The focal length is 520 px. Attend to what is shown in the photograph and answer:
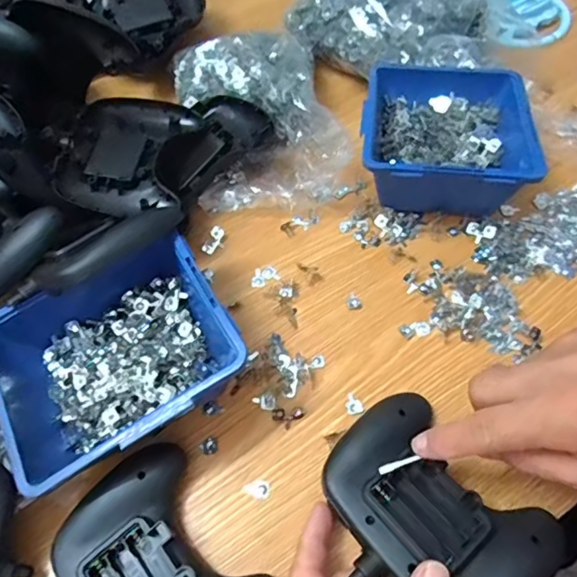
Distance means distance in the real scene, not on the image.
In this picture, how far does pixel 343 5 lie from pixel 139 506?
1.357 feet

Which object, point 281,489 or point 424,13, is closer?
point 281,489

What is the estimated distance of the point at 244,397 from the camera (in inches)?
13.46

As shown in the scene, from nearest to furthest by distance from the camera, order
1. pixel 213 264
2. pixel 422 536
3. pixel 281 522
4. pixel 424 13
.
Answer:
pixel 422 536, pixel 281 522, pixel 213 264, pixel 424 13

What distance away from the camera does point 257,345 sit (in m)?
0.360

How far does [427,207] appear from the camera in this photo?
0.409 m

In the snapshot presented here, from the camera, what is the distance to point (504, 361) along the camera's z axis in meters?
0.347

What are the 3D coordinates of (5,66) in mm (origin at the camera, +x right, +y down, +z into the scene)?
(-209, -164, 385)

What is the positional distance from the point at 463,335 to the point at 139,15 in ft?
1.348

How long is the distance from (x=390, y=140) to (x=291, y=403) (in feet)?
0.758

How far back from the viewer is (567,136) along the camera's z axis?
442 mm

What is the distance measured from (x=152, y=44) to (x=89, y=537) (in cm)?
40.0

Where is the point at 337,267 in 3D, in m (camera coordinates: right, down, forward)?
(0.037, -0.016, 0.392)

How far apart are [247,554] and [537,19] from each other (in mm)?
542

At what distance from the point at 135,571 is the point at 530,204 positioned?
0.374 metres

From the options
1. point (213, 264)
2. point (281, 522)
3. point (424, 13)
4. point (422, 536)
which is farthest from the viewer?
point (424, 13)

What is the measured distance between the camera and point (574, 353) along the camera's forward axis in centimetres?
23.8

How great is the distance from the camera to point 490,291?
37.1 cm

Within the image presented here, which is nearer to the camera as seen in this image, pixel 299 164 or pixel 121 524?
pixel 121 524

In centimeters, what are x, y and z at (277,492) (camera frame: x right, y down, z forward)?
(-0.6, 12.1, 31.1)

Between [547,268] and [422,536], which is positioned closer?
[422,536]

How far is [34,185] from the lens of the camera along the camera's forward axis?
0.357 m

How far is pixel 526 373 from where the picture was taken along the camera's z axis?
0.246m
